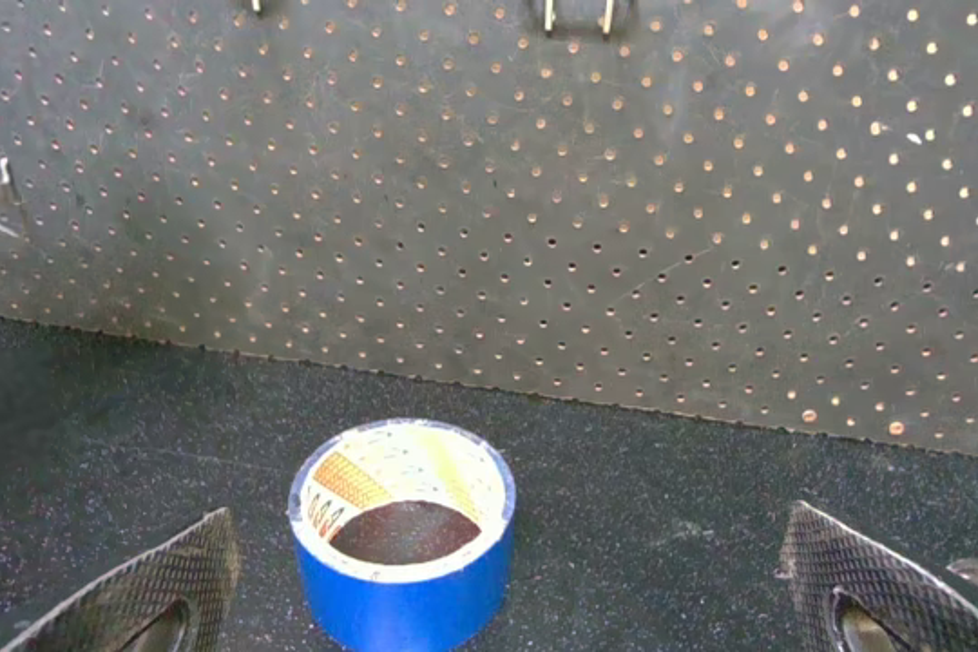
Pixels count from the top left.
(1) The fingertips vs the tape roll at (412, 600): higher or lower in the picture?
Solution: higher
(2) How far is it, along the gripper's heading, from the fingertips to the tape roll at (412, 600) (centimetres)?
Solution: 6.6 centimetres
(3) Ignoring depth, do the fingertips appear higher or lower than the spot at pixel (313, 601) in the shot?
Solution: higher
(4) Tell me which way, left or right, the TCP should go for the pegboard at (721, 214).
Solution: right
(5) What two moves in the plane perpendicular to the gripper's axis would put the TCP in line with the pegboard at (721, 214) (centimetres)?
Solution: right by 10.9 centimetres and down by 2.2 centimetres
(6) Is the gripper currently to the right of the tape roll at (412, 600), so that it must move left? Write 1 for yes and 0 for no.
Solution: 1
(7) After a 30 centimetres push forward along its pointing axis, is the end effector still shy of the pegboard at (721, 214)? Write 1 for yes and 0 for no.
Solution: 0
